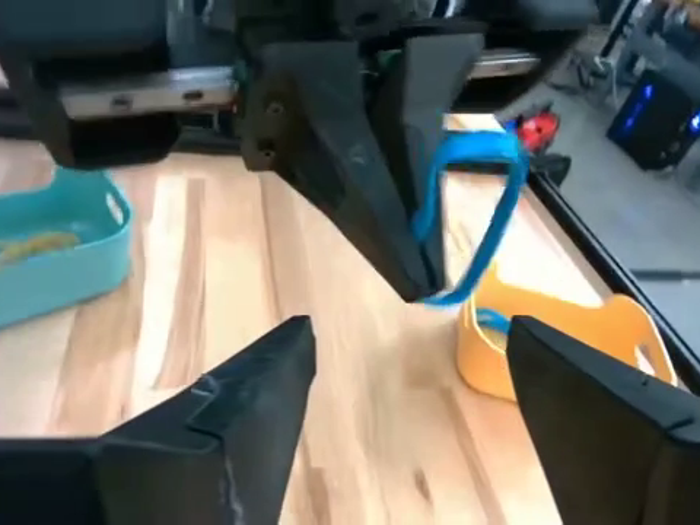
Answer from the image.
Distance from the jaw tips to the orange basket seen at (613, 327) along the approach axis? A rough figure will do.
around 26 cm

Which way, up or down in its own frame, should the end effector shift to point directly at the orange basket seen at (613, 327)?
down

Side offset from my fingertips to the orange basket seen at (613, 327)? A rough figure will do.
right: 19 cm

